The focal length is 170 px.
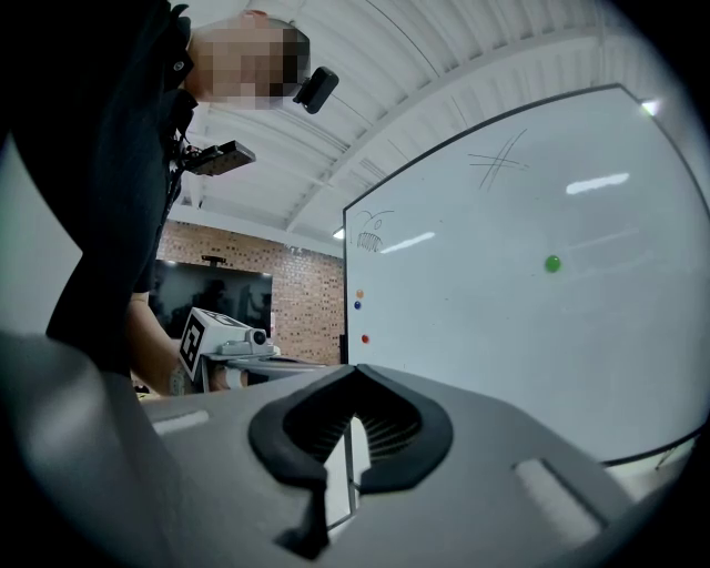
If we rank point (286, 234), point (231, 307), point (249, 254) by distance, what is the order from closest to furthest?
point (231, 307), point (249, 254), point (286, 234)

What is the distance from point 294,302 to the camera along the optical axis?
2575 mm

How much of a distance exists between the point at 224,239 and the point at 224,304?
1.18 m

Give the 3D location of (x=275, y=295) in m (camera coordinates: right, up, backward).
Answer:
(-1.215, -0.203, -2.396)

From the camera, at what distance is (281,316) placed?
7.862ft

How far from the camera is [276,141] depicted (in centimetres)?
130.4

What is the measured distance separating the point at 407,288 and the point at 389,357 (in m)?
0.22

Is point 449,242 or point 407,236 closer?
point 449,242

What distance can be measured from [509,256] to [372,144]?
5.217 feet

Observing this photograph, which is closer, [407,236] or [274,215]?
[407,236]

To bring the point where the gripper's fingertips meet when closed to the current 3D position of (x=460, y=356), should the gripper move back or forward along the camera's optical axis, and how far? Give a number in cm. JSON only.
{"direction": "forward", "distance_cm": 22.6}

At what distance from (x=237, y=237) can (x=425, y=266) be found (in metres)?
2.65

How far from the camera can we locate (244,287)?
1566 millimetres

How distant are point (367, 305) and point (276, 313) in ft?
7.20

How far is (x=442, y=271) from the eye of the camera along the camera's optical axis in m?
0.40

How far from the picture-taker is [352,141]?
143.0 cm

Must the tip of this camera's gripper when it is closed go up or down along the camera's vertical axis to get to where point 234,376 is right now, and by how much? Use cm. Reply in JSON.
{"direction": "down", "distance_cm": 3.9}

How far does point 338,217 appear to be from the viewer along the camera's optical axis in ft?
8.72

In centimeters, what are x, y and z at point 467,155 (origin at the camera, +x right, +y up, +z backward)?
(31.5, 35.6, -35.1)

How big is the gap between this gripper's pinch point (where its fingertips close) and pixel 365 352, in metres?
0.49

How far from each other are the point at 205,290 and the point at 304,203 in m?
1.64

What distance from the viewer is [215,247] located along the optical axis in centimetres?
191.2

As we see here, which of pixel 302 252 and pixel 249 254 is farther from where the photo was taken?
pixel 302 252

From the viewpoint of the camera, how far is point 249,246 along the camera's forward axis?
2238 millimetres

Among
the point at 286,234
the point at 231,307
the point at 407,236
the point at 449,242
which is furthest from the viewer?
the point at 286,234

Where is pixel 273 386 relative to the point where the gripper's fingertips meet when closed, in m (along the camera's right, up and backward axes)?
(-0.032, 0.004, 0.040)

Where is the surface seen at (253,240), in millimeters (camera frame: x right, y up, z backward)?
(-1563, 646, -2292)
